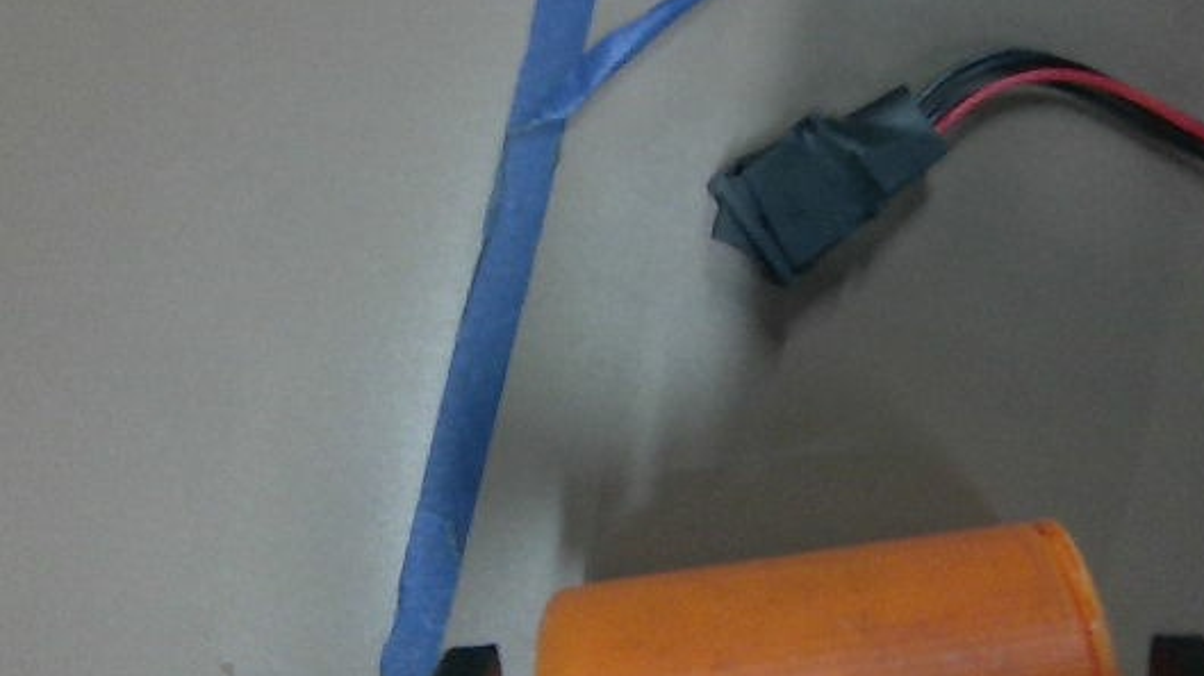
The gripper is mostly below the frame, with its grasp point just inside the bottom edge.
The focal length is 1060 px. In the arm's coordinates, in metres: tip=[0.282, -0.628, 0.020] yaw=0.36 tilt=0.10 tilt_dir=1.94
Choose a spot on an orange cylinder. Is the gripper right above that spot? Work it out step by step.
Orange cylinder: pixel (831, 670)
Spot straight below the gripper: (816, 664)
Offset right in the picture ≈ 0.002 m
Offset up in the picture ≈ 0.005 m
Picture right, in the arm's axes = (cos(yaw), sin(yaw)) = (cos(0.36), sin(0.36)) = (0.936, 0.352)
Picture up, in the arm's axes = (-sin(yaw), cos(yaw)) = (-0.352, 0.936)
Move = offset right × picture right + offset up × picture up = 0.002 × (0.936, 0.352) + 0.005 × (-0.352, 0.936) = (0.000, 0.005) m
New position = tip + move = (0.282, -0.628) + (0.000, 0.005) = (0.282, -0.623) m
Length of the move = √(0.000² + 0.005²) = 0.005 m
Lined up (within 0.02 m)? 0.005 < 0.02, so yes
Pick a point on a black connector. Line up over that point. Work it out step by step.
Black connector: pixel (820, 192)
Spot straight below the gripper: (816, 664)
Offset right in the picture ≈ 0.003 m
Offset up in the picture ≈ 0.073 m
Picture right, in the arm's axes = (cos(yaw), sin(yaw)) = (cos(0.36), sin(0.36)) = (0.936, 0.352)
Picture up, in the arm's axes = (-sin(yaw), cos(yaw)) = (-0.352, 0.936)
Move = offset right × picture right + offset up × picture up = 0.003 × (0.936, 0.352) + 0.073 × (-0.352, 0.936) = (-0.023, 0.069) m
New position = tip + move = (0.282, -0.628) + (-0.023, 0.069) = (0.259, -0.559) m
Length of the move = √((-0.023)² + 0.069²) = 0.073 m
Lined up before moving (within 0.02 m)? 0.073 ≥ 0.02, so no
